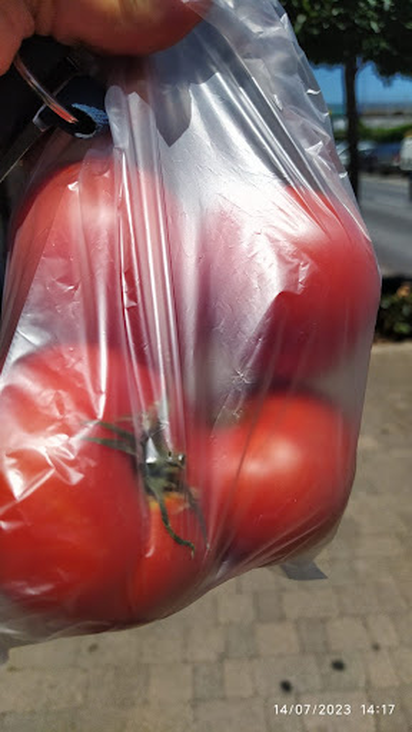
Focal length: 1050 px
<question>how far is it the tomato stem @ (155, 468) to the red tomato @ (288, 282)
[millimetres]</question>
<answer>Around 80 mm.</answer>
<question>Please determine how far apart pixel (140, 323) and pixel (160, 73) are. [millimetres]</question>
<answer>Around 96 mm.</answer>
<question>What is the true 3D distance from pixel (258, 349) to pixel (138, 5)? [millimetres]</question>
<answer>Around 126 mm.</answer>
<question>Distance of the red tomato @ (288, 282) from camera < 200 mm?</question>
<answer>No.</answer>
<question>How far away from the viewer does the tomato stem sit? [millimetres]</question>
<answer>Around 353 mm.</answer>
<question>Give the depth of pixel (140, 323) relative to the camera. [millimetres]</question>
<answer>Around 368 mm.</answer>
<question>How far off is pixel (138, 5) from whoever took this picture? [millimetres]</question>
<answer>Around 364 mm.</answer>
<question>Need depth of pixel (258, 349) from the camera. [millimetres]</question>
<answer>Around 370 mm.</answer>
